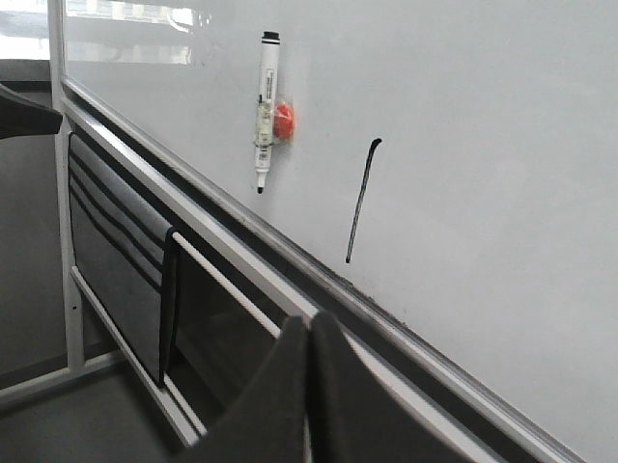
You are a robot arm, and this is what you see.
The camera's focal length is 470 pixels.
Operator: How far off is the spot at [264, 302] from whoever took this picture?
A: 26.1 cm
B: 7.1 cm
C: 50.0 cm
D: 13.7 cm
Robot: C
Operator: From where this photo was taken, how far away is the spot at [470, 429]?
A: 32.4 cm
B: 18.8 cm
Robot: A
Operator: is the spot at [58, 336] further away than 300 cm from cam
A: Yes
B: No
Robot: B
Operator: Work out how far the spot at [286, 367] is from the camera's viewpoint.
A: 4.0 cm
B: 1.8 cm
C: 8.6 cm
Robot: C
